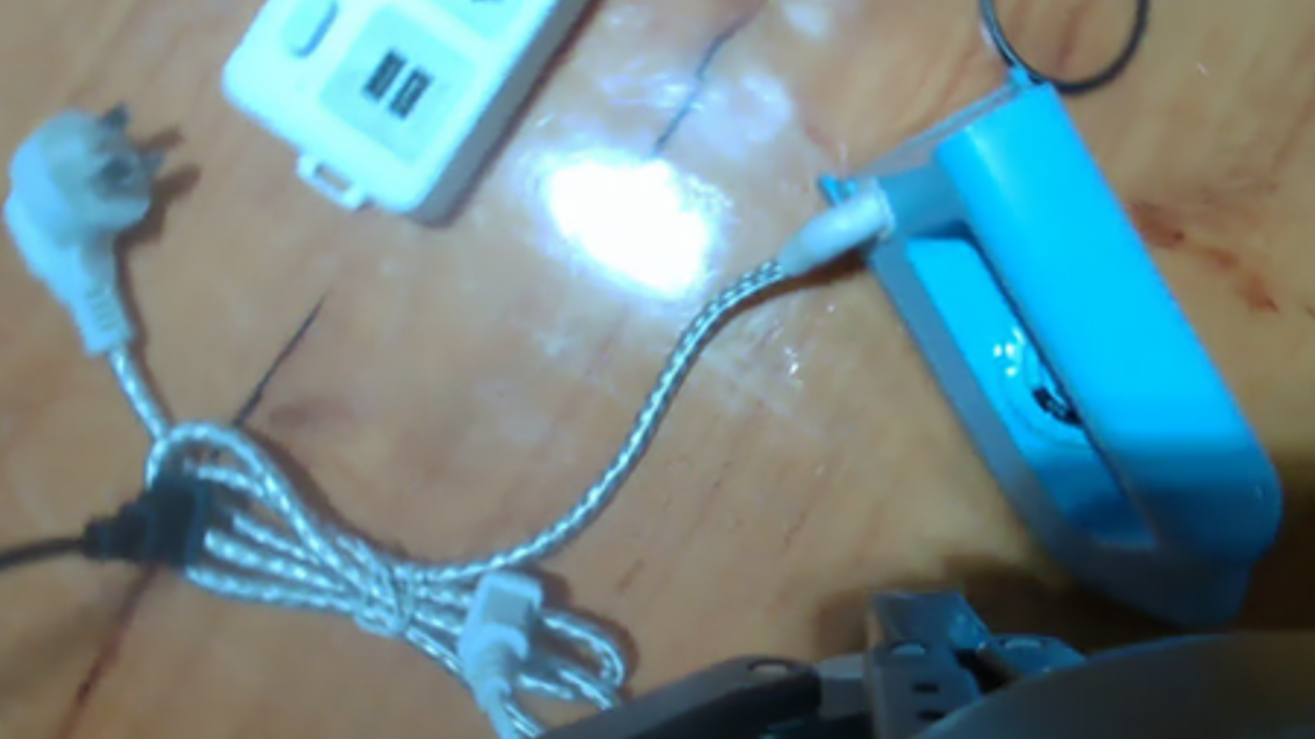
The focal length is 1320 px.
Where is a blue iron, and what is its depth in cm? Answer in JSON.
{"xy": [1015, 273], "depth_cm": 30.8}
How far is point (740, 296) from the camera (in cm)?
38.3
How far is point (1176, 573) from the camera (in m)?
0.33
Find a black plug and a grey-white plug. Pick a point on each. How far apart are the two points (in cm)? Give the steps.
Black plug: pixel (153, 535), depth: about 37.2 cm
Grey-white plug: pixel (80, 165), depth: about 38.9 cm
Offset in the image plane: about 11.0 cm
Depth offset = 38.9 - 37.2 = 1.7 cm
Distance = sqrt(offset in the image plane^2 + depth offset^2) = sqrt(11.0^2 + 1.7^2) = 11.1 cm
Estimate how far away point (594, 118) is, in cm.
40.4
